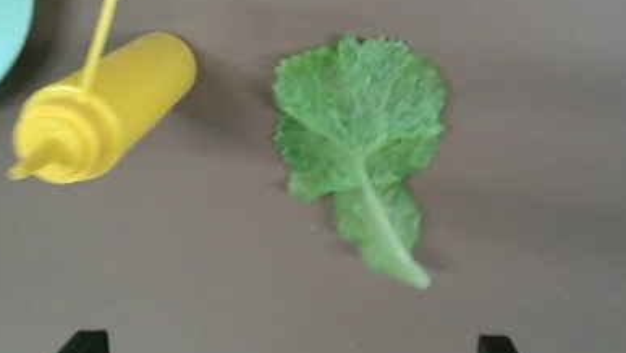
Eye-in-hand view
Sweeping the yellow squeeze bottle at (104, 110) farther from the ruffled green lettuce leaf at (359, 128): fingers go on which side of the yellow squeeze bottle at (104, 110), left or right, in the camera view?
right

Of the ruffled green lettuce leaf at (359, 128) or the yellow squeeze bottle at (104, 110), which would a right-moving sweep hit last?
the ruffled green lettuce leaf

